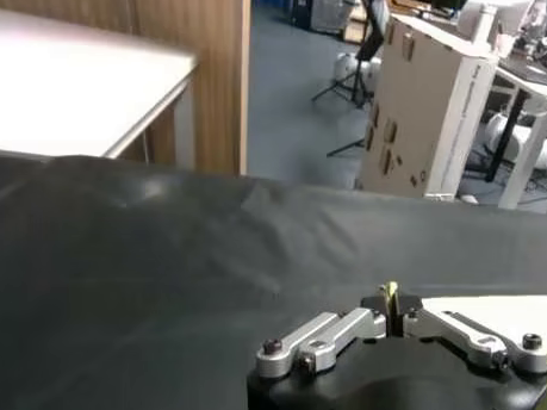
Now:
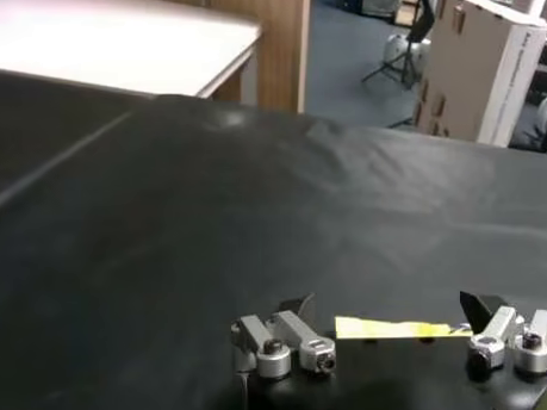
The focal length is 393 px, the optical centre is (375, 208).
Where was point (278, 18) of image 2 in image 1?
[216, 45]
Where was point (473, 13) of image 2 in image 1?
[423, 42]
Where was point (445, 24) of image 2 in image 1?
[394, 50]
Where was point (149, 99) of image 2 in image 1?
[43, 164]
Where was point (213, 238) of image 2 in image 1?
[111, 385]
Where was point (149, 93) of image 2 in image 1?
[43, 156]
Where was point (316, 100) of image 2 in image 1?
[263, 124]
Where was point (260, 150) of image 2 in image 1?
[184, 233]
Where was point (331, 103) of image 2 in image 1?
[280, 123]
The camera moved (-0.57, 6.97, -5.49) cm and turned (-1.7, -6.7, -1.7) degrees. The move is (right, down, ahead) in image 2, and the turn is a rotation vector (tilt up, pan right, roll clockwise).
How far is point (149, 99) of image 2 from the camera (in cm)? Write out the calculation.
Match in image 1: (43, 164)
Lens distortion: small
With the camera's turn undone = (43, 164) rotated by (1.7, 6.7, 1.7) degrees = (115, 148)
Disparity in y = 148 − 99 = 49 px
Pixels from centre = 148 − 208 = -60 px
Depth = (focal length × move down − pixels from centre × move ahead) / disparity = (393 × 6.97 − (-60) × (-5.49)) / 49 = (2739.21 − 329.4) / 49 = 2409.81 / 49 = 49.2 cm
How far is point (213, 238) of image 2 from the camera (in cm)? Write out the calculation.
Match in image 1: (111, 385)
Lens distortion: small
With the camera's turn undone = (111, 385) rotated by (1.7, 6.7, 1.7) degrees = (171, 353)
Disparity in y = 353 − 238 = 115 px
Pixels from centre = 353 − 208 = 145 px
Depth = (focal length × move down − pixels from centre × move ahead) / disparity = (393 × 6.97 − 145 × (-5.49)) / 115 = (2739.21 − (-796.05)) / 115 = 3535.26 / 115 = 30.7 cm
